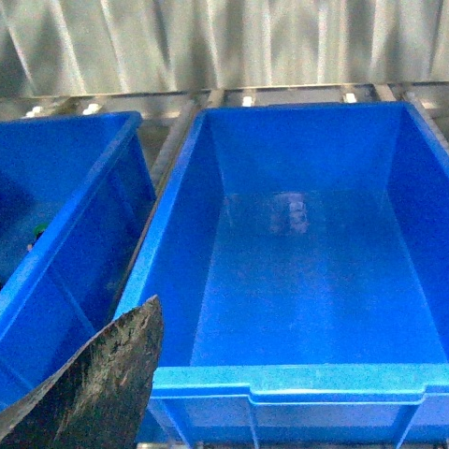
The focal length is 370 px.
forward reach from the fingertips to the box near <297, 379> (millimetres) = 93
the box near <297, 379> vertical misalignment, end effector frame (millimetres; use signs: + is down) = 147
